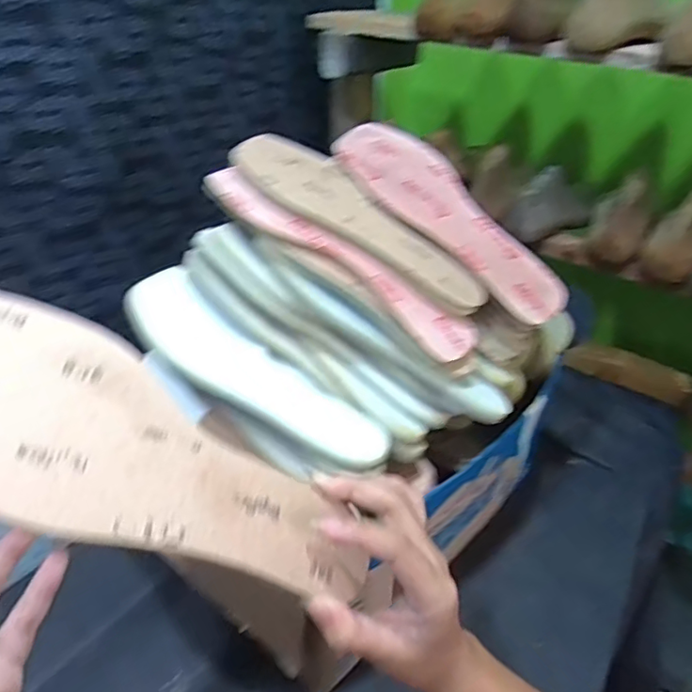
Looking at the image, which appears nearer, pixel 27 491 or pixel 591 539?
pixel 27 491

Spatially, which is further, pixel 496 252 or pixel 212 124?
pixel 212 124

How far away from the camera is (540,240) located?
71.3 centimetres

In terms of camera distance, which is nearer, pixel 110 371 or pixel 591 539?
pixel 110 371

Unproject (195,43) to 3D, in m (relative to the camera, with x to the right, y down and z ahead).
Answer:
(-0.181, -0.363, 0.702)

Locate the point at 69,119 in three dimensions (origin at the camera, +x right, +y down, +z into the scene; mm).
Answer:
(-287, -234, 605)

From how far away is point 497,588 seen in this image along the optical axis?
54.9 cm

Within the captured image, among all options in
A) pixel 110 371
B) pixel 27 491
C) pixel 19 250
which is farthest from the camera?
pixel 19 250

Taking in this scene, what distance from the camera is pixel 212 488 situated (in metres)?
0.26

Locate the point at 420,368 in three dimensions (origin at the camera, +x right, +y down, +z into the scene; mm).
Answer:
(57, 17, 447)

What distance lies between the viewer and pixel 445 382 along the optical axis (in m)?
0.45

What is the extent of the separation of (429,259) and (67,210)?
1.396 feet

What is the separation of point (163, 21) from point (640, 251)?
23.32 inches

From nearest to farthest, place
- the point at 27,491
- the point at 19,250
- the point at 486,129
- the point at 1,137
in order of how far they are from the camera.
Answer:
the point at 27,491 → the point at 1,137 → the point at 19,250 → the point at 486,129

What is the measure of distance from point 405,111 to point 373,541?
1.07 metres

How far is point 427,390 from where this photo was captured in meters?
0.45

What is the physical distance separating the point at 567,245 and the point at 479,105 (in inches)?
18.16

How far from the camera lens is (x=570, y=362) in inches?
34.89

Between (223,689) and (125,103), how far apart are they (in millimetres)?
591

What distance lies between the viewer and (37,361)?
0.26 metres

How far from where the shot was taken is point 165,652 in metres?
0.52

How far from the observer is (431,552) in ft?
1.00

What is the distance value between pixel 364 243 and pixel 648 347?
80.8cm
